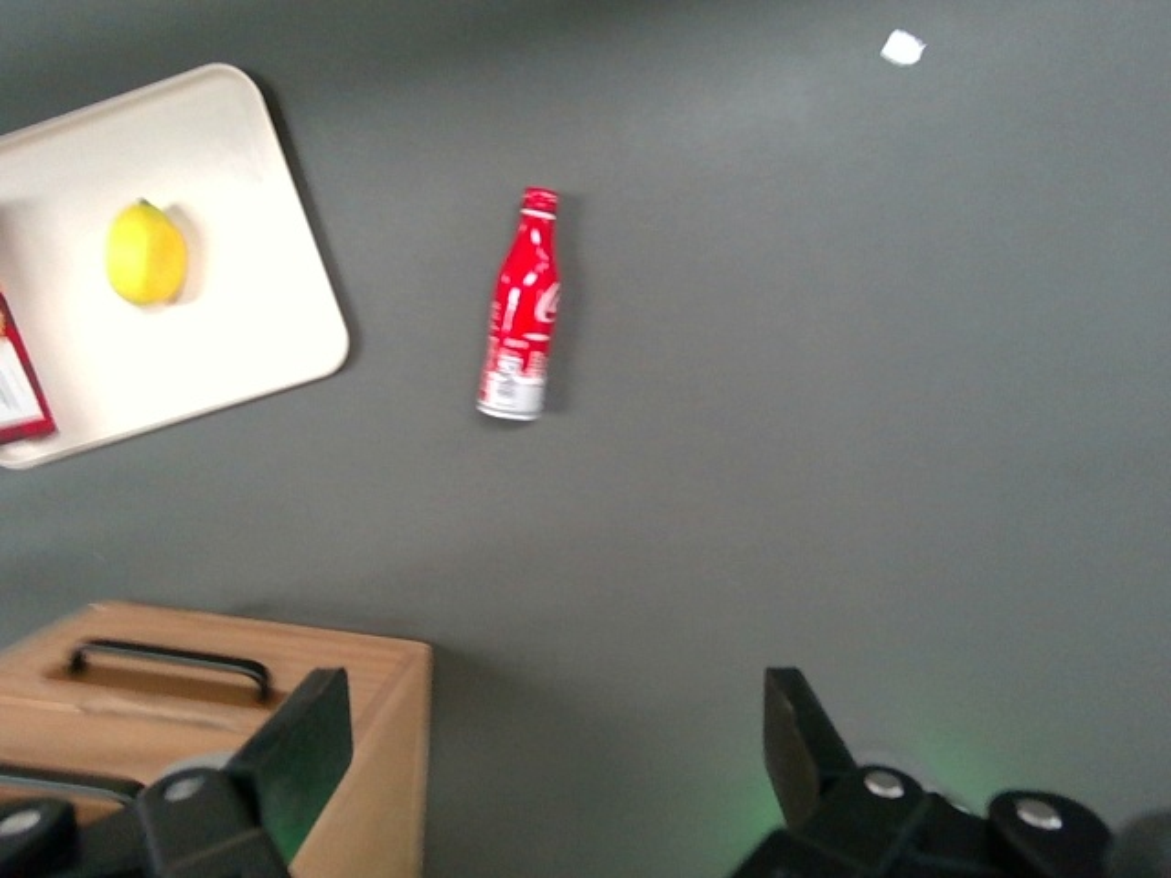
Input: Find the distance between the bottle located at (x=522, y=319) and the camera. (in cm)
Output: About 56.5 cm
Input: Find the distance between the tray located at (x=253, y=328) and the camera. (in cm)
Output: About 61.6 cm
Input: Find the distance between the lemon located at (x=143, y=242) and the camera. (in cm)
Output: About 55.3 cm
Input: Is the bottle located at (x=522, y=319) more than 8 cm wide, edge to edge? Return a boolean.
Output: False
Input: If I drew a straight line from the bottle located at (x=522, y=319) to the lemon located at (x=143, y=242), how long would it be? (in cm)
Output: About 30.5 cm
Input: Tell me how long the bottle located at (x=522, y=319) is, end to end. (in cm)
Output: About 18.7 cm
